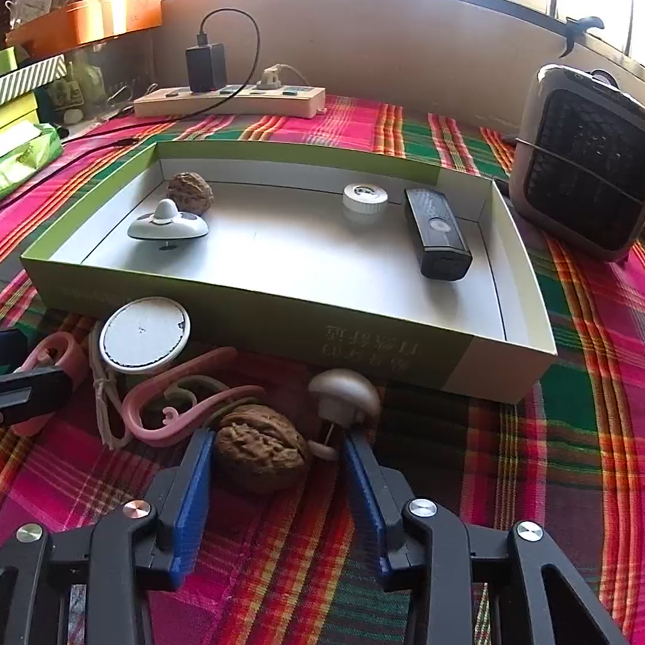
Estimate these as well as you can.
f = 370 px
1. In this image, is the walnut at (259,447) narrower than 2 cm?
no
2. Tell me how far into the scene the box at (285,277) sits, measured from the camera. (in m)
approx. 0.184 m
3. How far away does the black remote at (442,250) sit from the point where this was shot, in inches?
approx. 6.4 in
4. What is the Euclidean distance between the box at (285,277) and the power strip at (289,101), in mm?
approx. 298 mm
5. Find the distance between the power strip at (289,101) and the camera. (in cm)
approx. 35.4 cm
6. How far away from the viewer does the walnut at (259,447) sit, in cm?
approx. 10.8 cm
